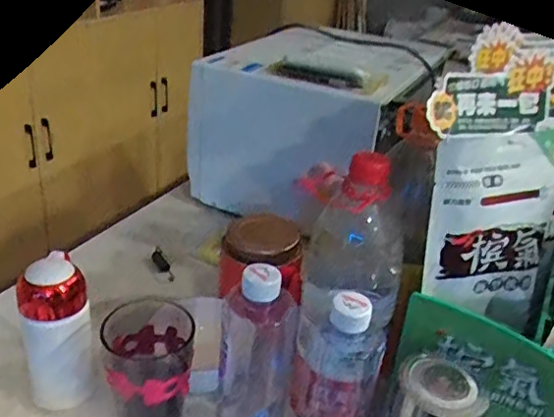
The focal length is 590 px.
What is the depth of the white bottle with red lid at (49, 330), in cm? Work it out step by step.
Edges: (45, 256), (70, 408)
Physical span: about 15.7 cm
Span in the image = sqrt((70 - 45)^2 + (408 - 256)^2) = 154 px
Distance = focal length * physical span / span in the image = 590 * 15.7 / 154 = 60.1 cm
